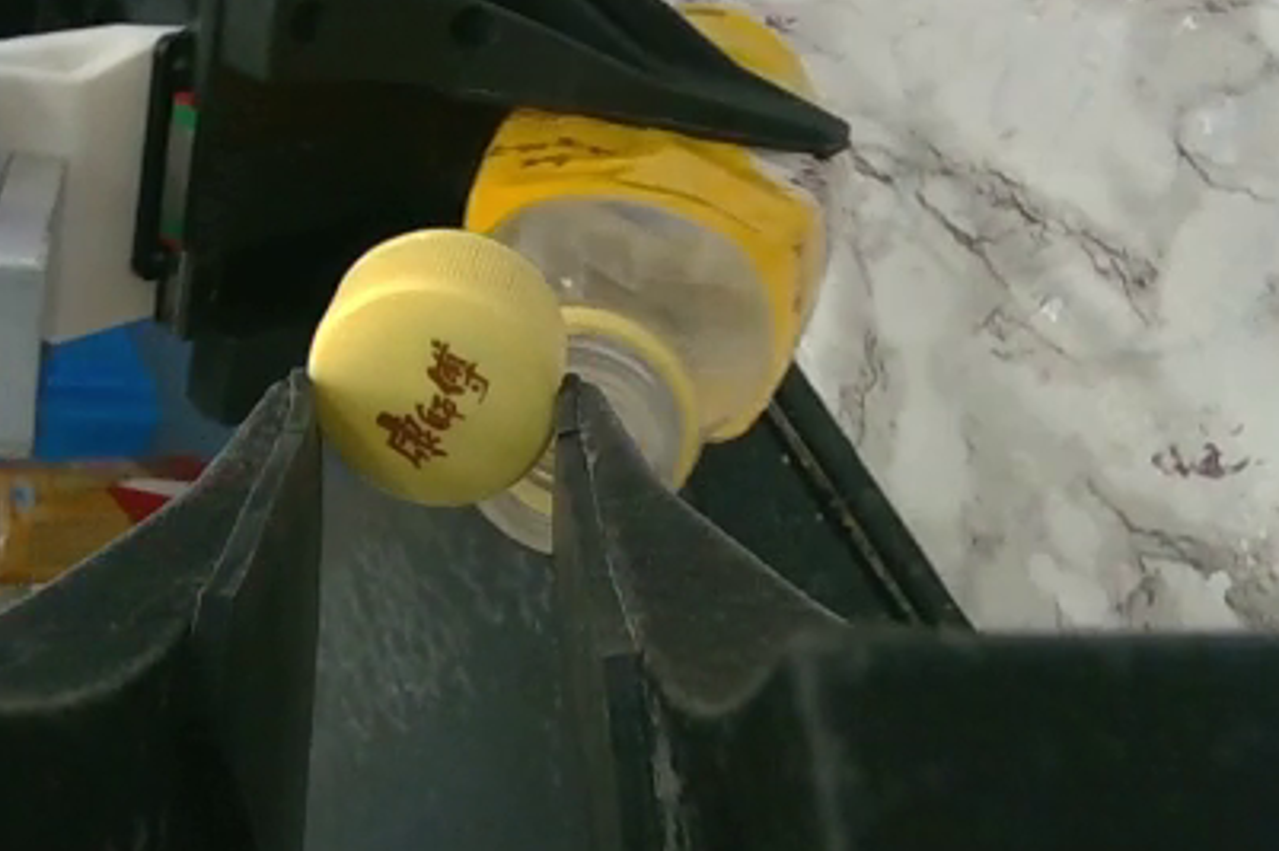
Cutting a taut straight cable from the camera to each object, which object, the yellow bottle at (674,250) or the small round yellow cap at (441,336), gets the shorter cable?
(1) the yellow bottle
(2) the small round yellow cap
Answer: 2
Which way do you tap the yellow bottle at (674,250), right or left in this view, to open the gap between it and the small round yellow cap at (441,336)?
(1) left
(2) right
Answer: 2
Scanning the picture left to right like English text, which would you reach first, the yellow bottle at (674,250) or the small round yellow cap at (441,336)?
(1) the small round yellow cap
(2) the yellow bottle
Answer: 1
